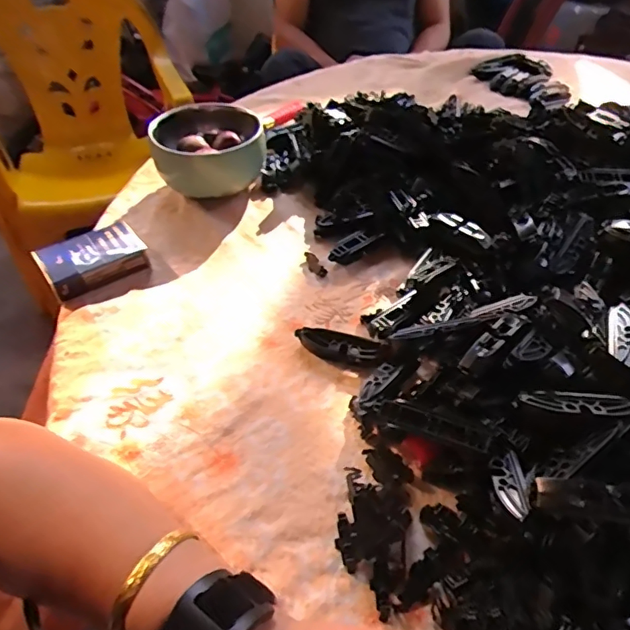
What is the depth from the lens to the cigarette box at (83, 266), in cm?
47.8
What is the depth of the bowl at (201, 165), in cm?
56.1
